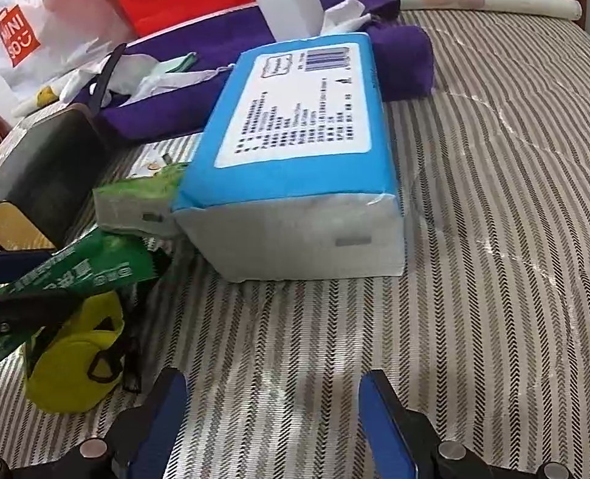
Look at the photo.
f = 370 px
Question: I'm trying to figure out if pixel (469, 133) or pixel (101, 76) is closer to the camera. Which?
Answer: Pixel (469, 133)

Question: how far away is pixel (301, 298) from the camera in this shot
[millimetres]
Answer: About 174 millimeters

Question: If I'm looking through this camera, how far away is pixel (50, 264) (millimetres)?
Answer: About 163 millimeters

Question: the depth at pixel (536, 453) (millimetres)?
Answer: About 106 millimeters

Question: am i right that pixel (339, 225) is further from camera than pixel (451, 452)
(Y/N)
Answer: Y

